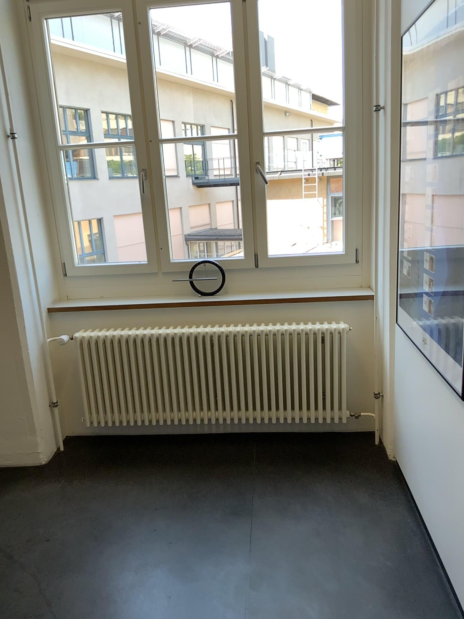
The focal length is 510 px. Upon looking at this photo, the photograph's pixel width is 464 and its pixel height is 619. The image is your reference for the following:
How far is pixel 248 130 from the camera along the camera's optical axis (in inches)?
117

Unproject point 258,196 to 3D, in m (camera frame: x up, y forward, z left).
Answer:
(0.64, 3.07, -0.16)

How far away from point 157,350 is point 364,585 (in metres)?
1.62

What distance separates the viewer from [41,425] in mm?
3023

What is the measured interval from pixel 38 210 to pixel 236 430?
1.81 meters

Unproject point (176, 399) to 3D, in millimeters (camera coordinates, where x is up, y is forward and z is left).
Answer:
(-582, 3115, 330)

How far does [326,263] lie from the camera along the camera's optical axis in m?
3.18

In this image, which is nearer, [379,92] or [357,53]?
[379,92]

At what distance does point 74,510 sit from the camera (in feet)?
8.46

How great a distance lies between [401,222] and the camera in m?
2.45

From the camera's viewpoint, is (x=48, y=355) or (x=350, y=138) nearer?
(x=350, y=138)

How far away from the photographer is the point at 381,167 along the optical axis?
255 centimetres

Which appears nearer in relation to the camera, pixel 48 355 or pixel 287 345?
pixel 287 345

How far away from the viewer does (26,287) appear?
2.88 meters

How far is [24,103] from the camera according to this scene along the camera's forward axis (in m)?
2.88

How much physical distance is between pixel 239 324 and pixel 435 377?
1.34 metres

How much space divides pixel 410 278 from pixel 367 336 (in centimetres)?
95

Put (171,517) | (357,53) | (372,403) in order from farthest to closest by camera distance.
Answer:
(372,403) → (357,53) → (171,517)

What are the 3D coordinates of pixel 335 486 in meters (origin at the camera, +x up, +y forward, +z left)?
(-0.94, 2.65, -0.54)

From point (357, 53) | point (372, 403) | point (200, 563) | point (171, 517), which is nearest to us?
point (200, 563)

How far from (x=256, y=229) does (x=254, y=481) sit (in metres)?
1.45

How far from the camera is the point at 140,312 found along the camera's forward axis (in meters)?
3.18

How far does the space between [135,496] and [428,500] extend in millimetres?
1428
